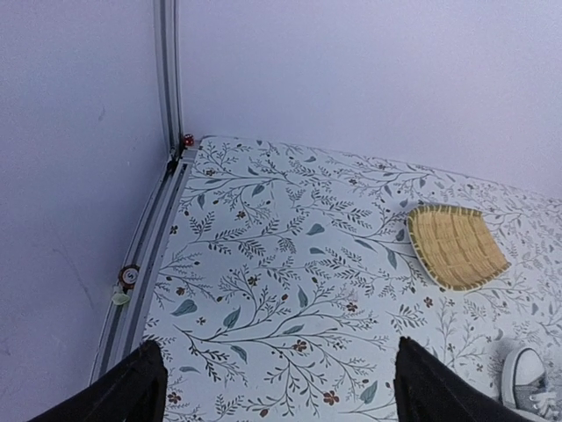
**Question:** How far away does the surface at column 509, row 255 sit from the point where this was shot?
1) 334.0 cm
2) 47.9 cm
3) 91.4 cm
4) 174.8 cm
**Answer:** 2

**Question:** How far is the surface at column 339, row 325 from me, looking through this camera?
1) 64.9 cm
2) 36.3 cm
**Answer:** 2

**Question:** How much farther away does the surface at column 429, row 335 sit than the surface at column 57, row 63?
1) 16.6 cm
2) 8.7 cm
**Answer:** 1

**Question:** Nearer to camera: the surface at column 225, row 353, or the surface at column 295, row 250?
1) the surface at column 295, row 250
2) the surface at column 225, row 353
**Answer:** 2

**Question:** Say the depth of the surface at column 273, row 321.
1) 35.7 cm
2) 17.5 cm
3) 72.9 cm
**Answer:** 1

